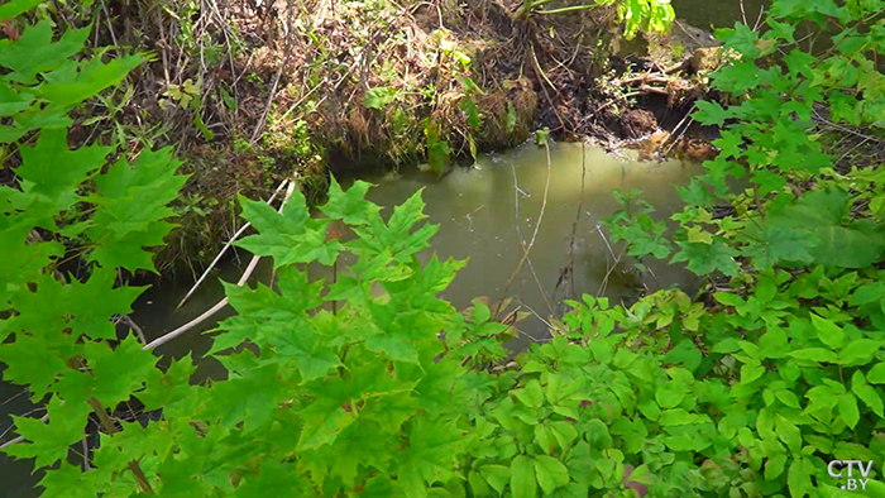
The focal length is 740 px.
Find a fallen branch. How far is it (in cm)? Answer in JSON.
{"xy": [532, 238], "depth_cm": 306.0}
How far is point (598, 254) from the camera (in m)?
3.320
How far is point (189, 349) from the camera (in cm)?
287.4
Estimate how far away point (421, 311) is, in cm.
134.7
